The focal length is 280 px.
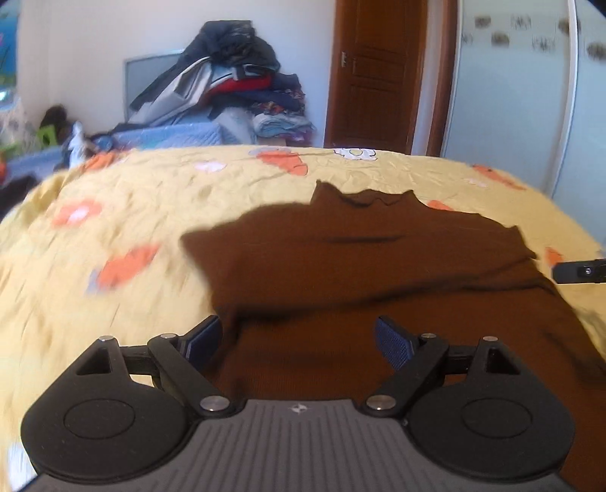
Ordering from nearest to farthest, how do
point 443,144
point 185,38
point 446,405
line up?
point 446,405 → point 443,144 → point 185,38

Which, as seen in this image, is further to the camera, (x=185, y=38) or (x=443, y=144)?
(x=185, y=38)

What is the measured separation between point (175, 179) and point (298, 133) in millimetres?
1739

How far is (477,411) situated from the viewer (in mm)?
49

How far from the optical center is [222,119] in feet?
5.46

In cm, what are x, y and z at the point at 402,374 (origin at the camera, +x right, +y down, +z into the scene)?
(2.9, 3.5, 7.2)

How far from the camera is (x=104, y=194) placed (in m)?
0.39

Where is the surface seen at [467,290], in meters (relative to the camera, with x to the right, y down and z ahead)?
(0.172, 0.038, 0.249)

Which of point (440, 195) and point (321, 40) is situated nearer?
point (440, 195)

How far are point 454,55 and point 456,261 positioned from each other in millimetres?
1469

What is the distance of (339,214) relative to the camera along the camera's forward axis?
35.7 cm

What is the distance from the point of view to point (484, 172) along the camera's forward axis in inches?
25.28

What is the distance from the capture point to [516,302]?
0.23 metres

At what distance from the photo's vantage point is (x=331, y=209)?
36.3cm

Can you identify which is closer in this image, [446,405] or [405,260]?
[446,405]

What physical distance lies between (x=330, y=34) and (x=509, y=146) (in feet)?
5.79

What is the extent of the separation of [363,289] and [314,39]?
2392 millimetres

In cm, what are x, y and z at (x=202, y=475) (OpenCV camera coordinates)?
(-1.7, 4.0, 3.7)

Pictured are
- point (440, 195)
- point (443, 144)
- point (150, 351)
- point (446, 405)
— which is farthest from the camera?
point (443, 144)

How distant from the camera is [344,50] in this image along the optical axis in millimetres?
1916

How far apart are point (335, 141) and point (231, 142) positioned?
171.2 cm

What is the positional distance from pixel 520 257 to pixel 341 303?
0.28 meters

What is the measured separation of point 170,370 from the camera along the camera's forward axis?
0.238ft
